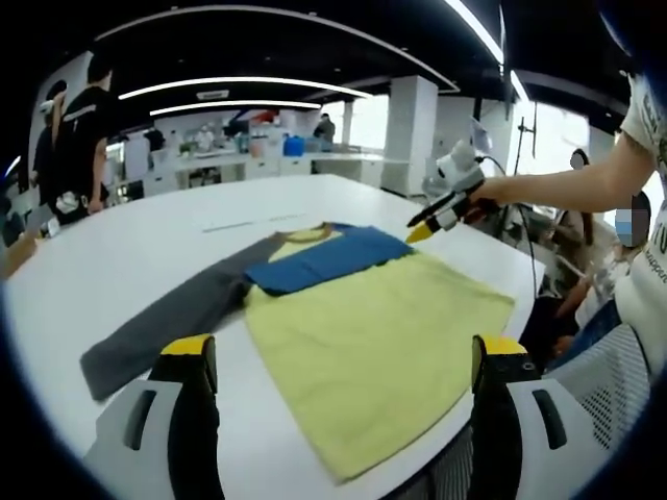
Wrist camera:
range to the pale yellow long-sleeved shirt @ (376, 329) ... 25.7cm
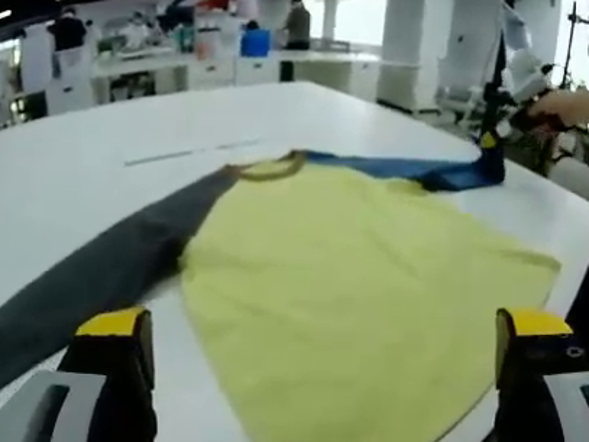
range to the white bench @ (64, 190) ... 40.0cm
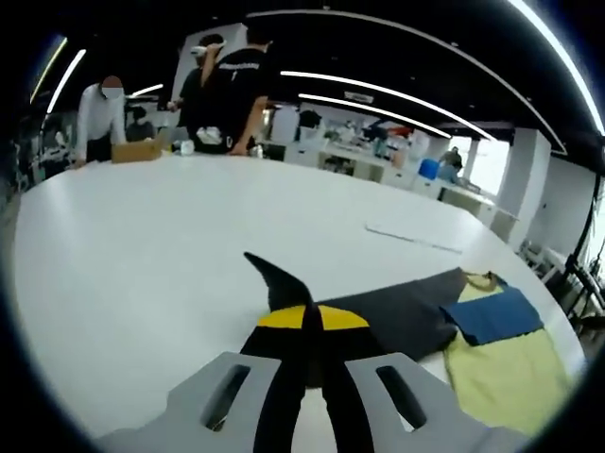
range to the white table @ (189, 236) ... 30.2cm
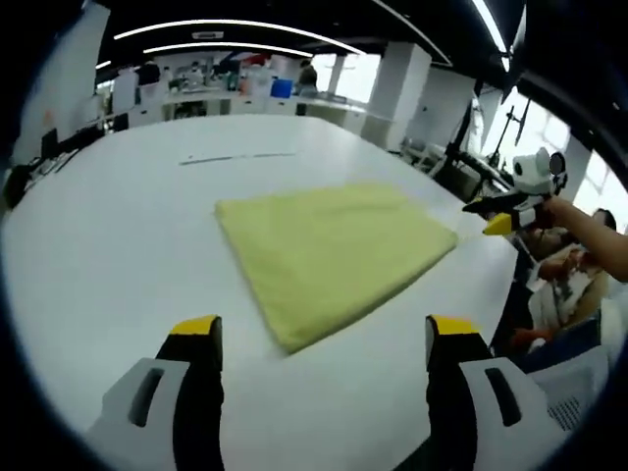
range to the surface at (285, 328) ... 17.1cm
